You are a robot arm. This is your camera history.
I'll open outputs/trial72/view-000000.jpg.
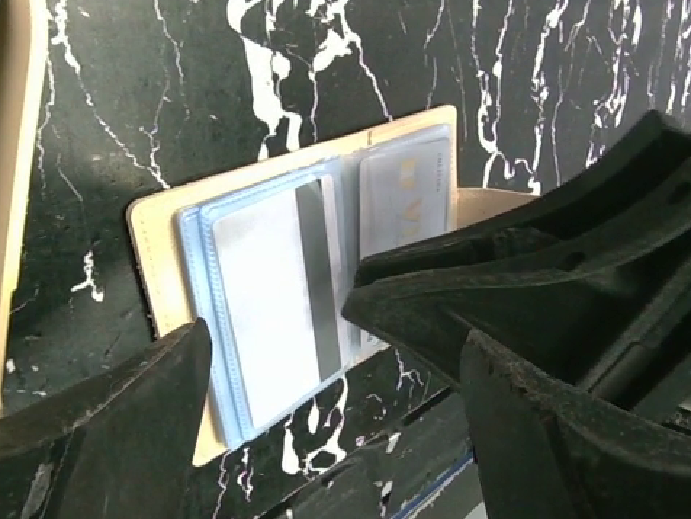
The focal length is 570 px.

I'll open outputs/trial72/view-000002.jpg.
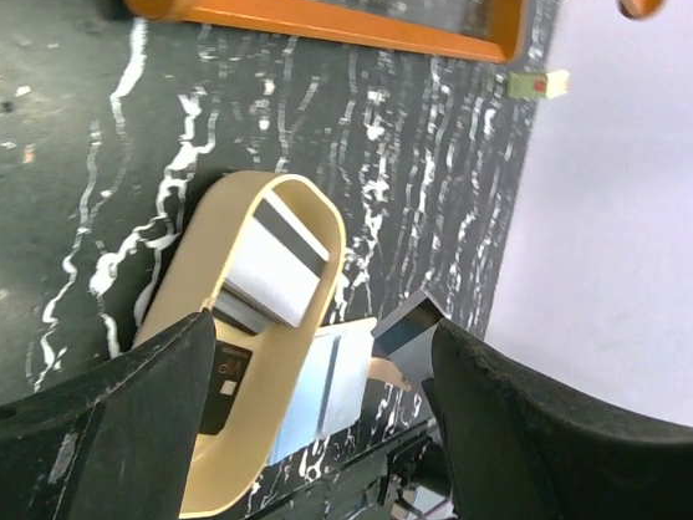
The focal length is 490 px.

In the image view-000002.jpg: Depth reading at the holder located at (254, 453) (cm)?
29.4 centimetres
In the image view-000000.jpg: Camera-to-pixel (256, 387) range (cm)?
21.0 centimetres
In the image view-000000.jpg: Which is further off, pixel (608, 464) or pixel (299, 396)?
pixel (299, 396)
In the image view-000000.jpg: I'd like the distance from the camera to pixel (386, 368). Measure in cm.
28.4 centimetres
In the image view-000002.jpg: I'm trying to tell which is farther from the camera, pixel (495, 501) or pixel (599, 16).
pixel (599, 16)
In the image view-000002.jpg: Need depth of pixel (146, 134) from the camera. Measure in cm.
22.9 centimetres
